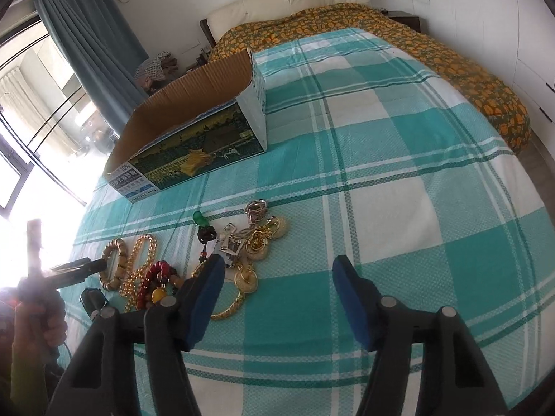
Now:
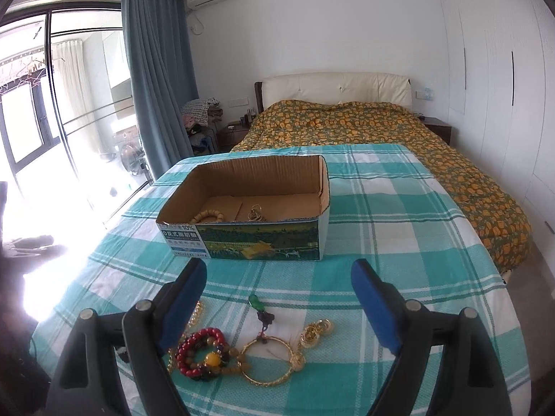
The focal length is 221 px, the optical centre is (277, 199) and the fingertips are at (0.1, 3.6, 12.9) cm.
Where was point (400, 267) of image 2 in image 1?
[365, 137]
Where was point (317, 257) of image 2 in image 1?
[260, 148]
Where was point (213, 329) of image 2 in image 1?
[159, 262]
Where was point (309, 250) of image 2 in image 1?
[246, 142]
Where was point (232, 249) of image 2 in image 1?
[172, 172]
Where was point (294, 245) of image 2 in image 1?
[226, 142]
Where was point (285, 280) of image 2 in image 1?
[228, 185]
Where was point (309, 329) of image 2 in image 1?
[255, 234]
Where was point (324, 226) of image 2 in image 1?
[255, 110]
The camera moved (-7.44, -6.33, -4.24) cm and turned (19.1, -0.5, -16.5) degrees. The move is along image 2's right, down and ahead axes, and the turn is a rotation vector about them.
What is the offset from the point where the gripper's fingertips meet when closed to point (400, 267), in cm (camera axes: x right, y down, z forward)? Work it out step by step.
Same point in image 1: (365, 137)
Lens distortion: too large to triangulate
Estimated depth ~ 28.3 cm
Right of the camera ~ 18.4 cm
Down from the camera ~ 10.3 cm
Offset = (right, down, depth) - fingertips = (18.4, 10.3, 28.3) - (0.1, 3.6, 12.9) = (18.3, 6.7, 15.4) cm
Would closing now pinch that exact spot? no
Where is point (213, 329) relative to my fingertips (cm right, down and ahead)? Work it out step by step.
Same point in image 1: (159, 262)
Lens distortion: too large to triangulate
Estimated depth ~ 22.7 cm
Right of the camera ~ -7.9 cm
Down from the camera ~ 15.9 cm
Offset = (right, down, depth) - fingertips = (-7.9, 15.9, 22.7) - (0.1, 3.6, 12.9) = (-8.0, 12.3, 9.8) cm
Would closing now pinch that exact spot? no
